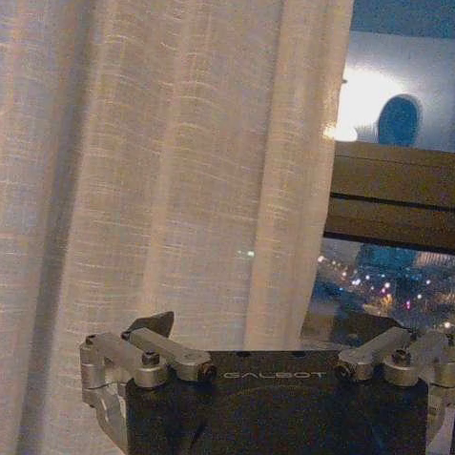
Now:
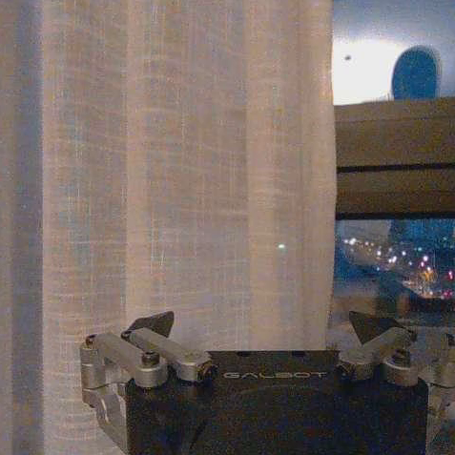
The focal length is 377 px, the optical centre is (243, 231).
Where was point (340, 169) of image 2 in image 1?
[332, 194]
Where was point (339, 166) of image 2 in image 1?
[332, 192]
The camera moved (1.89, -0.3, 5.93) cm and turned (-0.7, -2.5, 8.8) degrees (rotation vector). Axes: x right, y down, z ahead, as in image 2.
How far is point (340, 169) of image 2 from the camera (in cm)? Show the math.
Match in image 1: (332, 194)
Lens distortion: small
Corrected for the turn = (332, 194) rotated by (0.7, 2.5, -8.8) degrees = (342, 174)
Shift in y = 174 - 169 = 5 px, too small to triangulate
Depth by eye ≈ 41.8 cm
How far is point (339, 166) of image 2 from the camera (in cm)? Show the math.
Match in image 1: (332, 192)
Lens distortion: small
Corrected for the turn = (332, 192) rotated by (0.7, 2.5, -8.8) degrees = (342, 172)
Shift in y = 172 - 166 = 6 px, too small to triangulate
Depth by eye ≈ 41.1 cm
